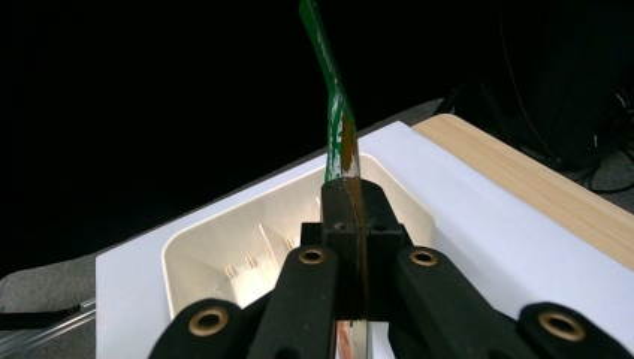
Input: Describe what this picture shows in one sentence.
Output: A black robotic gripper holds a thin green and brown item with shiny patches above a cream-coloured plastic tray on a white surface.
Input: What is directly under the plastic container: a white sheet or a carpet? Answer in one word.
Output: Sheet
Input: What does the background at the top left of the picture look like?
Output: Dark, almost completely black
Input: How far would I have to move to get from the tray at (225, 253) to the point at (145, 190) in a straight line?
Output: 86.1 centimetres
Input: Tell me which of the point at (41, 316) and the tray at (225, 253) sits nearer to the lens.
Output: the tray at (225, 253)
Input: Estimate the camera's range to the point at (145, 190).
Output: 108.2 centimetres
